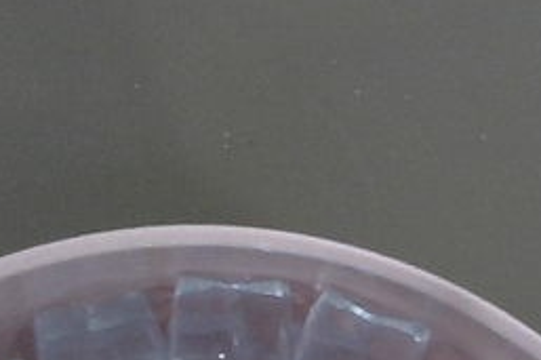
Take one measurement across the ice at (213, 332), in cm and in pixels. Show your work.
True span ≈ 2.6 cm
Opposite edges: (169, 331), (291, 334)
Span in pixels = sqrt((291 - 169)^2 + (334 - 331)^2) = 122 px
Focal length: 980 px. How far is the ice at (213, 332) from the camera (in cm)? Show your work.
Distance from the camera = focal length * true span / span in pixels = 980 * 2.6 / 122 = 20.9 cm
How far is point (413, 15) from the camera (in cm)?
26.9
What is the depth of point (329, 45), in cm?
26.8
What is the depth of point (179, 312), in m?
0.204
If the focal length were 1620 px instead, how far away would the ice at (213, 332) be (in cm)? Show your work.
Distance from the camera = focal length * true span / span in pixels = 1620 * 2.6 / 122 = 34.5 cm
